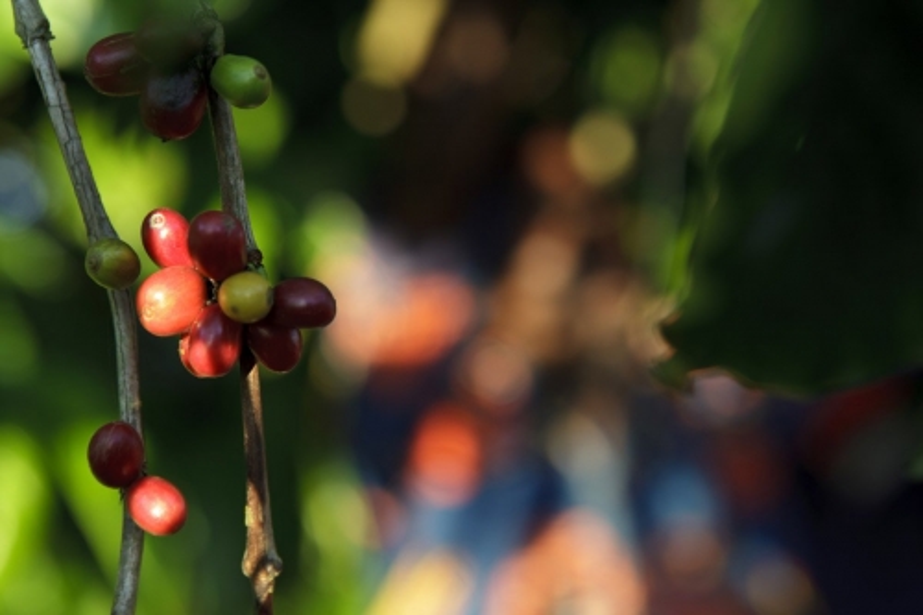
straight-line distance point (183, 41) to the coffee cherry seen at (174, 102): 14mm
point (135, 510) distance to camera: 375mm
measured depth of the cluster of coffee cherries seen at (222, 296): 368mm
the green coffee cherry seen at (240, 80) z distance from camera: 366mm
